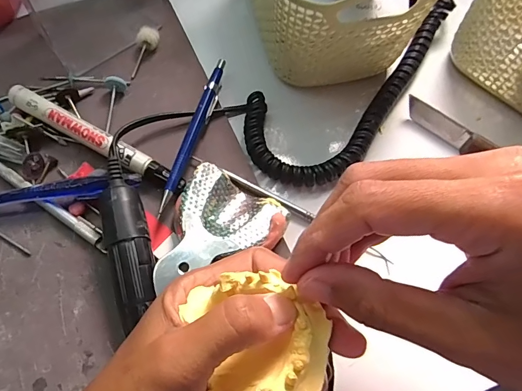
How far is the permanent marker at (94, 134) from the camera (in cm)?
27.1
